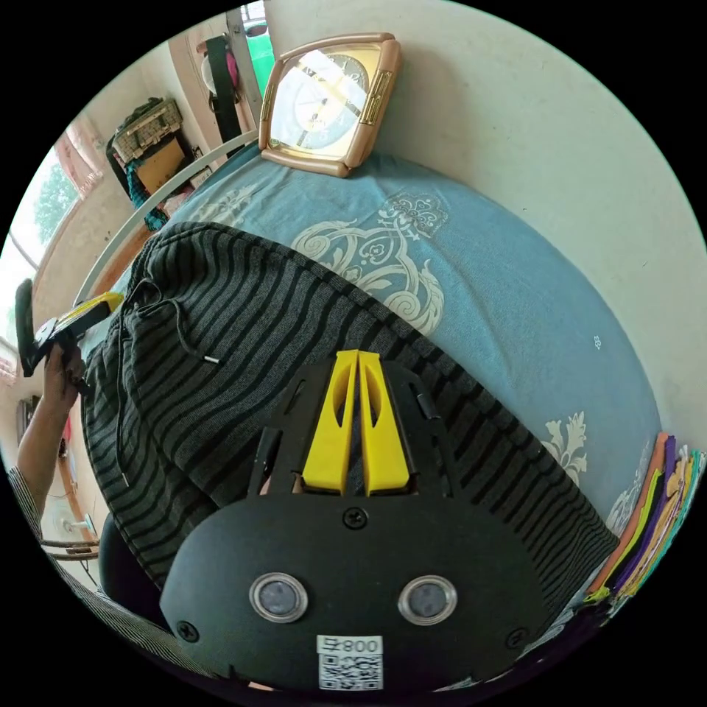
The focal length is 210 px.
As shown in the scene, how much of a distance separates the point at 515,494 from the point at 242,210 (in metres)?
0.651

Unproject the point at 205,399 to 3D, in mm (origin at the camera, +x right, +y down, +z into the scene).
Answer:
(-174, 46, 196)

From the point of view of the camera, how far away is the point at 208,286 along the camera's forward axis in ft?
0.814

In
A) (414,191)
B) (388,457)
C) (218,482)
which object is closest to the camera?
(388,457)

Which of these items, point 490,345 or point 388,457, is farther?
point 490,345

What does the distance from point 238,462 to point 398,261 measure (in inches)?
12.11

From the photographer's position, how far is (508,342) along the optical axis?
22.1cm

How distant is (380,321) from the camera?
21.2 cm

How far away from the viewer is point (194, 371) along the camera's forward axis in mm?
211

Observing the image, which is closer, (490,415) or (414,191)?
(490,415)

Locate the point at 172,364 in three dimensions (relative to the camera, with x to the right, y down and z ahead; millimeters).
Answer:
(-243, 7, 208)

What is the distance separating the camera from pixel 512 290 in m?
0.239

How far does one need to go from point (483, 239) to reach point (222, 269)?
40.4 cm

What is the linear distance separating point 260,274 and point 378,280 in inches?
6.13

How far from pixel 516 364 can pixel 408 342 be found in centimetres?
15.0

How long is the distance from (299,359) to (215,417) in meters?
0.113

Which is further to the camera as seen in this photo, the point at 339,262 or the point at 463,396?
the point at 339,262

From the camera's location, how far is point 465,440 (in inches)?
7.15

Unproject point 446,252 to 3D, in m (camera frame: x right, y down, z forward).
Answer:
(0.131, -0.156, 0.262)

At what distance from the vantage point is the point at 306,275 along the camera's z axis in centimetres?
22.9

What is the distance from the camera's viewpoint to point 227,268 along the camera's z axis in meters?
0.244

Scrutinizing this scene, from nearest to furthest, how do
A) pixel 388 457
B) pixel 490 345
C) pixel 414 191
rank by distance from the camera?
pixel 388 457
pixel 490 345
pixel 414 191

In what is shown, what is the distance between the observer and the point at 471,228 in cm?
27.2
